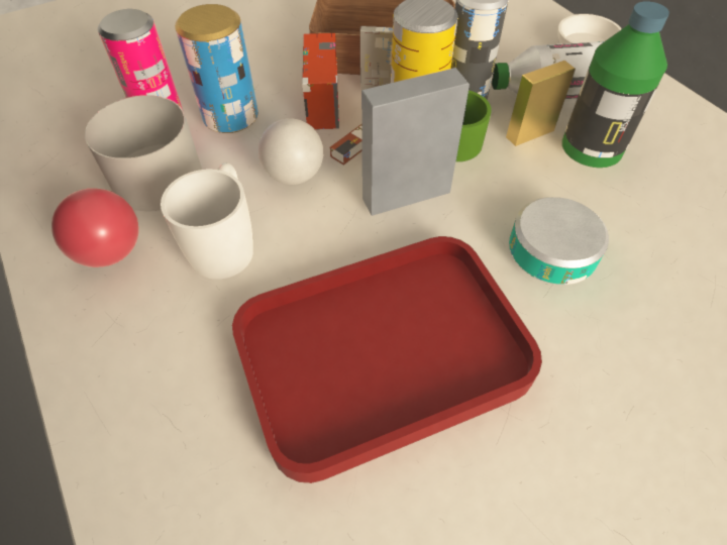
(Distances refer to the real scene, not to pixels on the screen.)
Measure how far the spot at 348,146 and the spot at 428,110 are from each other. around 5.6 inches
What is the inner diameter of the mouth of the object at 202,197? around 2.5 inches
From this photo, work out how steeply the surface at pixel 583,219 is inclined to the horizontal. around 0 deg
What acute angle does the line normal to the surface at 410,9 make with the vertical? around 0 deg
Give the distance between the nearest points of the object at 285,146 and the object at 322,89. around 1.7 inches
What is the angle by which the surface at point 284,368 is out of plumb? around 90 deg
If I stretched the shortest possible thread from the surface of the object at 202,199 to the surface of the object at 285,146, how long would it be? around 1.3 inches
